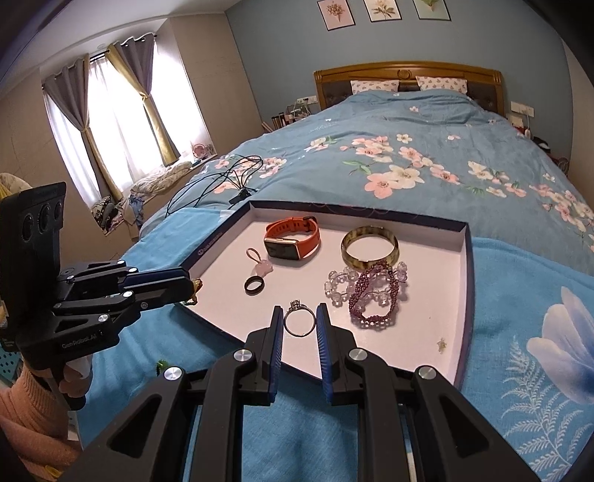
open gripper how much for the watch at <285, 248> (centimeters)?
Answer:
About 6.3cm.
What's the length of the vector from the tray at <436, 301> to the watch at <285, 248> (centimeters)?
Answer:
About 16.2cm.
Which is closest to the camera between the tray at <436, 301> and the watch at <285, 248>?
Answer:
The tray.
